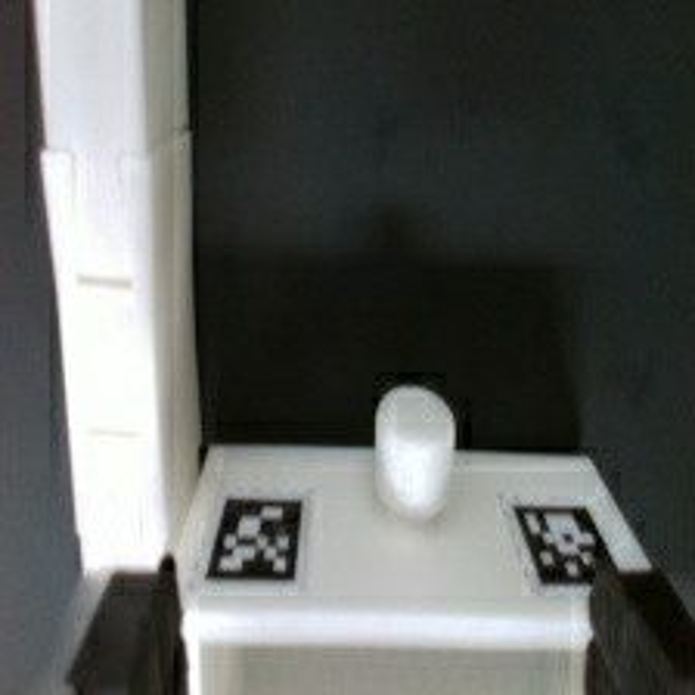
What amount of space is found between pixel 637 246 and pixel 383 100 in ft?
0.24

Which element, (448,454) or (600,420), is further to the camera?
(600,420)

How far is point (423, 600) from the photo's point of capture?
10.7 centimetres

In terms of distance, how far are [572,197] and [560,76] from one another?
0.061ft

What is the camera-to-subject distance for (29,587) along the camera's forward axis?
154 millimetres

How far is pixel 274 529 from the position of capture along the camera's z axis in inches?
4.71

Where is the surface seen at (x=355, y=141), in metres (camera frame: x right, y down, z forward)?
(0.001, -0.030, 0.130)

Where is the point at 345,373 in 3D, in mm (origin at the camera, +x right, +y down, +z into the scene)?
(-2, 5, 142)

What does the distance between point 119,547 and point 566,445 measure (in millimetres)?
125

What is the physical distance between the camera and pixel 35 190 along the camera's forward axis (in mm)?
131

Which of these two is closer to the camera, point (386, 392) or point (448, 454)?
point (448, 454)

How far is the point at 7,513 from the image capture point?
0.489ft

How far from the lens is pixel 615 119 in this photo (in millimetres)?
130

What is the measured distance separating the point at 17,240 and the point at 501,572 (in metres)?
0.14

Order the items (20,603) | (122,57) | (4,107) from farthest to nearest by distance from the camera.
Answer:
(20,603), (4,107), (122,57)

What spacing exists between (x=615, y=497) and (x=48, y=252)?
170 millimetres

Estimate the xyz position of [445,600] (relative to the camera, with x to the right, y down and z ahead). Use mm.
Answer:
(20, 32, 107)

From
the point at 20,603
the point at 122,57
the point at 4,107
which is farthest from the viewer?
the point at 20,603

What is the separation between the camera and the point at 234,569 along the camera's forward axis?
111mm

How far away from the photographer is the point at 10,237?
13.3 centimetres

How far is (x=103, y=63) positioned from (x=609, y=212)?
126 mm

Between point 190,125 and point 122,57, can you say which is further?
point 190,125

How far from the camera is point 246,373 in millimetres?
142
